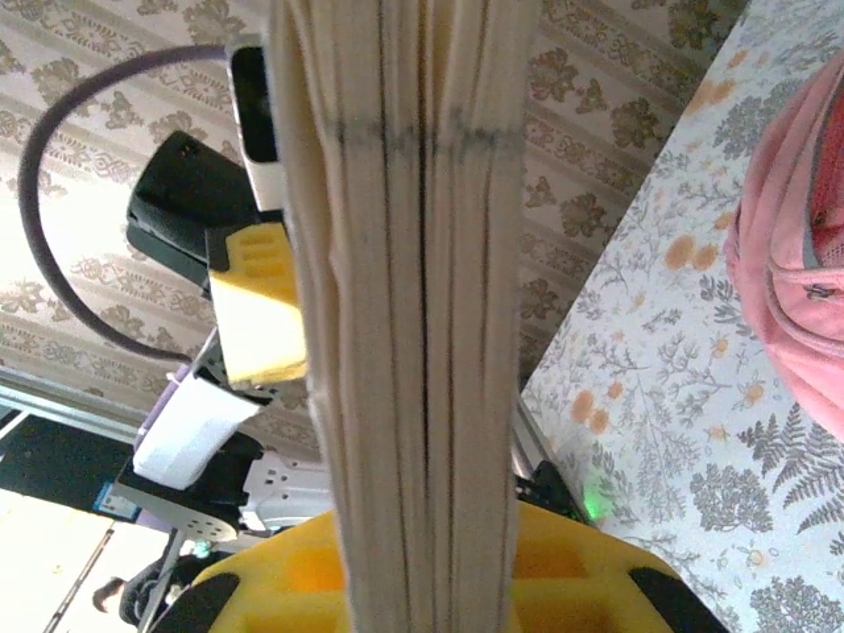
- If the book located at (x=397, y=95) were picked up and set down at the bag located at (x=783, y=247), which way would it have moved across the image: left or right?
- right
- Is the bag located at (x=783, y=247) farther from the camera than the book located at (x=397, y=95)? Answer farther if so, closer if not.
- farther
